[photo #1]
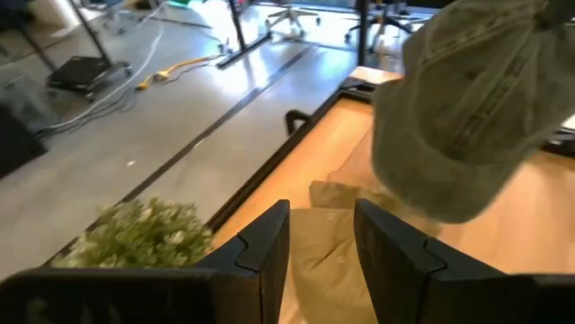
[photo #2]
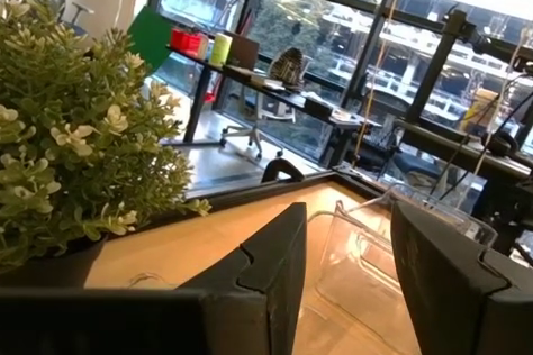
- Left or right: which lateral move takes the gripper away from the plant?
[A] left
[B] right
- B
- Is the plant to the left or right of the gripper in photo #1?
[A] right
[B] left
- B
